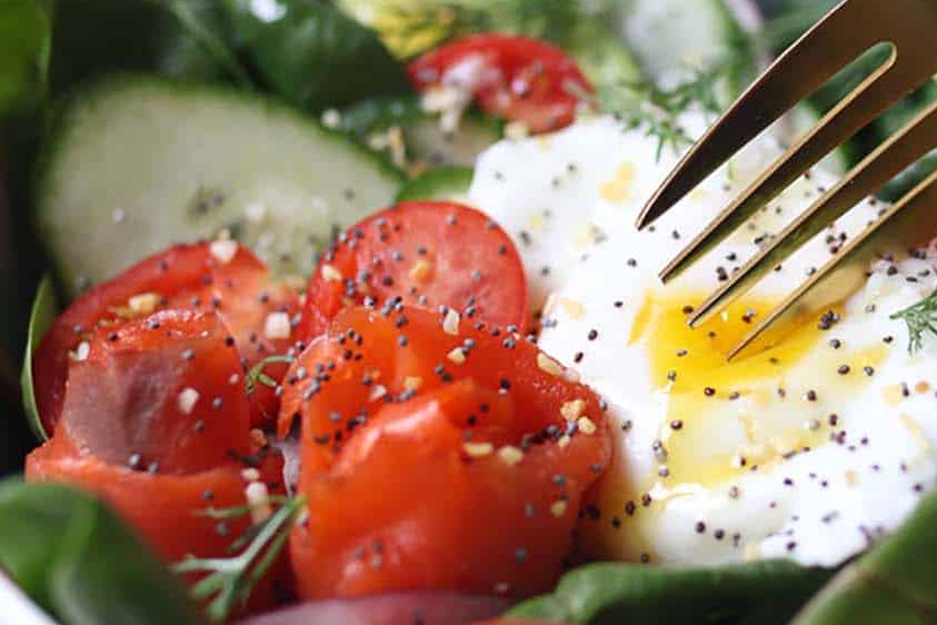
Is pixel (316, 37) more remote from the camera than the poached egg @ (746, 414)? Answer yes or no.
yes
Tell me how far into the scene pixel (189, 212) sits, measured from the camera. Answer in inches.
14.7 in
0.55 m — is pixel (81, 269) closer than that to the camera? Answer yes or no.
yes
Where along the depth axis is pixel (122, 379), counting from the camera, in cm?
33.8 cm
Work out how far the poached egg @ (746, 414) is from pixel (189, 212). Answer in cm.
8.5 cm
